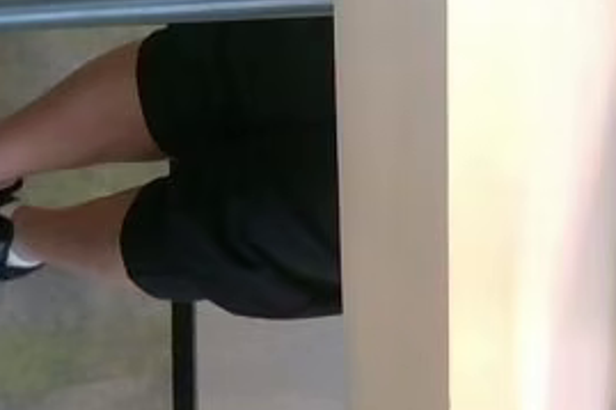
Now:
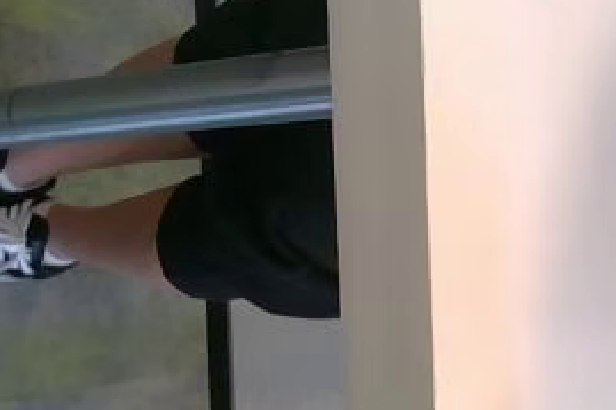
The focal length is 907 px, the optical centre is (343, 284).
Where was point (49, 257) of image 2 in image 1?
[13, 258]
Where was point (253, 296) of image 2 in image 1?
[216, 298]
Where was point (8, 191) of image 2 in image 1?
out of view
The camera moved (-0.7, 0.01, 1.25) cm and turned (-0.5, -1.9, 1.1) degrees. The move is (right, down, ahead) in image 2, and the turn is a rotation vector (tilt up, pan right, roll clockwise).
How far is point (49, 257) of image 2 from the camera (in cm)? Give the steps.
Same point in image 1: (13, 258)
Lens distortion: small
Corrected for the turn = (13, 258) rotated by (0.5, 1.9, -1.1) degrees = (46, 256)
Disparity in x = 46 - 49 = -3 px, too small to triangulate
Depth ≈ 101.2 cm
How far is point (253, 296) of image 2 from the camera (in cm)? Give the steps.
Same point in image 1: (216, 298)
Lens distortion: small
Corrected for the turn = (216, 298) rotated by (0.5, 1.9, -1.1) degrees = (247, 292)
Disparity in x = 247 - 253 = -6 px, too small to triangulate
Depth ≈ 80.0 cm
